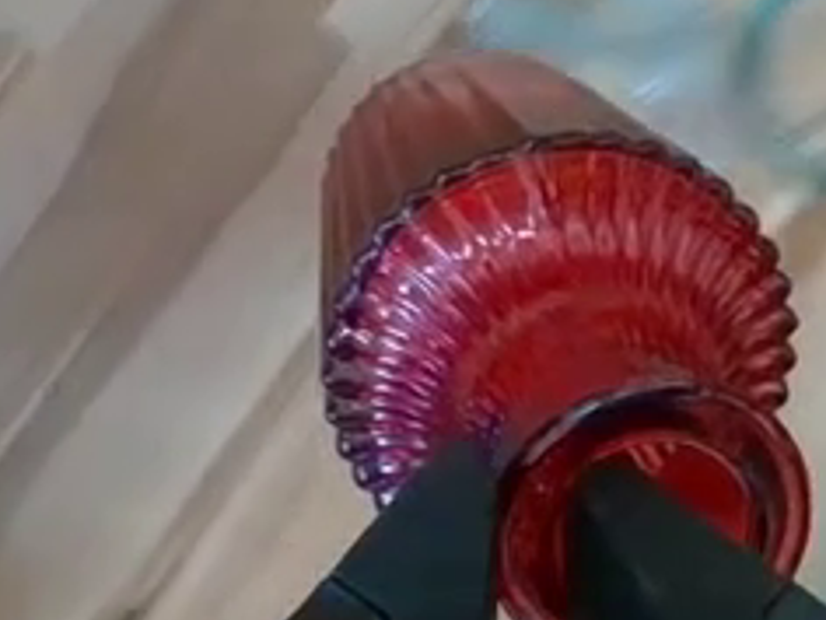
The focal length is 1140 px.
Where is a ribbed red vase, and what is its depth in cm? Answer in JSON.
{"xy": [554, 285], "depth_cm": 12.0}
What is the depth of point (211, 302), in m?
0.278
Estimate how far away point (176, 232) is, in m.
0.274
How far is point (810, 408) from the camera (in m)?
0.321
